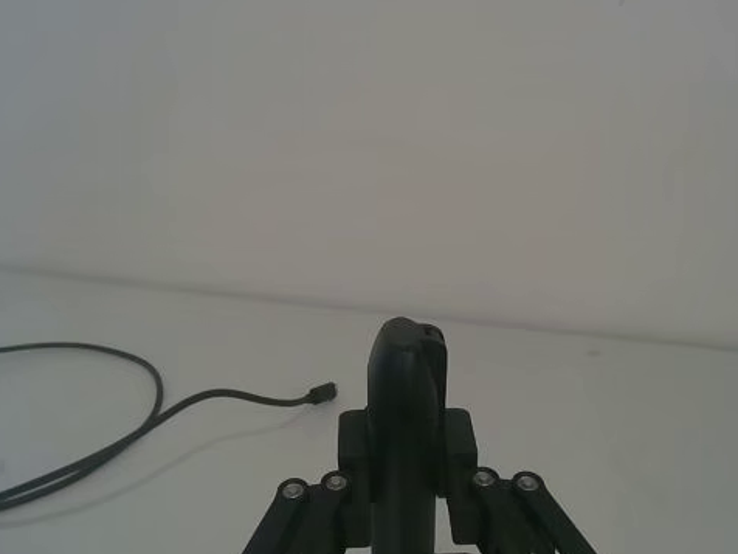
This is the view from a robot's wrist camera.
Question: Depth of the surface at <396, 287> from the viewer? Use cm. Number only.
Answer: 58.8

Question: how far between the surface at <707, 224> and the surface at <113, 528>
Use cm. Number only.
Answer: 49.3

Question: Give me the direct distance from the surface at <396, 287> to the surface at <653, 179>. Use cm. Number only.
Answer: 24.3

